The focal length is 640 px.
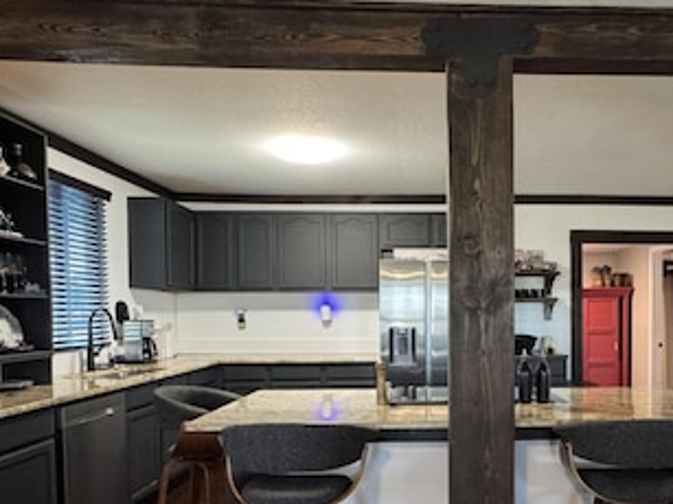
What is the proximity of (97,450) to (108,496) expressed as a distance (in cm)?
32

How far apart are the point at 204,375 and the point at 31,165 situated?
2.01 metres

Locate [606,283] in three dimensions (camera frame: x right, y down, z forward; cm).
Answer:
(347, 41, 775)

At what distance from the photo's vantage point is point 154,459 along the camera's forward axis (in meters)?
4.36

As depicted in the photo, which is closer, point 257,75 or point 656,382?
point 257,75

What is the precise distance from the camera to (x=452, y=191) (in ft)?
7.65

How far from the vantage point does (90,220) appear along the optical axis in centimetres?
492

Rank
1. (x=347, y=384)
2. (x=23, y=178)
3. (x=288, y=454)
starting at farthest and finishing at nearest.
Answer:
(x=347, y=384) → (x=23, y=178) → (x=288, y=454)

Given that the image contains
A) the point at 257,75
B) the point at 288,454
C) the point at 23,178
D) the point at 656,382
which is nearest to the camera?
the point at 288,454

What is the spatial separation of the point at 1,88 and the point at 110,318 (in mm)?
1864

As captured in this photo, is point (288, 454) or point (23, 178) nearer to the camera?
point (288, 454)

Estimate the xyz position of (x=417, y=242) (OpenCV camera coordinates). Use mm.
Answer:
(767, -69, 5843)

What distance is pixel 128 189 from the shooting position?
17.9ft

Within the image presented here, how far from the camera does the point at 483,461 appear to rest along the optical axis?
7.27ft

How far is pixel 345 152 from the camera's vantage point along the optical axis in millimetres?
4516

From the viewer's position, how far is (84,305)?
4.73 meters

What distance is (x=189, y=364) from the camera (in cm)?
507

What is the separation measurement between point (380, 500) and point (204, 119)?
2.37 meters

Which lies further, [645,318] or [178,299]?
[645,318]

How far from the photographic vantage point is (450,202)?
91.6 inches

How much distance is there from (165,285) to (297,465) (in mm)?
3561

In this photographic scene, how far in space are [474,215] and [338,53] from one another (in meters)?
0.76

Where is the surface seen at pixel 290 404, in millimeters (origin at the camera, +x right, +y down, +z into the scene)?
(-207, 741, 3068)
